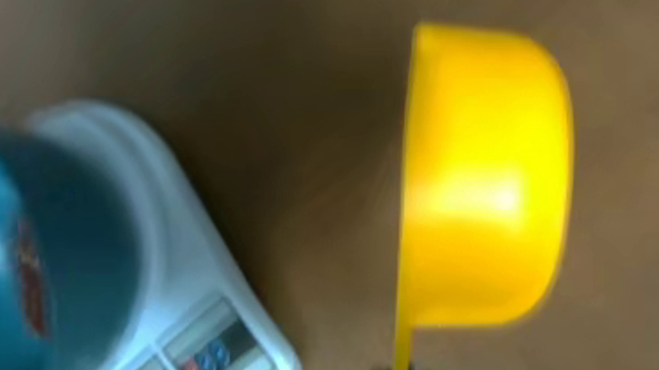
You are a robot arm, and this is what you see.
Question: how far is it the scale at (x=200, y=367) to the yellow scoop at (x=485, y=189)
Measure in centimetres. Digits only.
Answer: 28.7

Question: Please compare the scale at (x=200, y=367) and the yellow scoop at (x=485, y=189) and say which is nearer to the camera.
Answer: yellow scoop

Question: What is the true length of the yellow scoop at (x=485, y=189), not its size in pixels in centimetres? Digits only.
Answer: 5.8

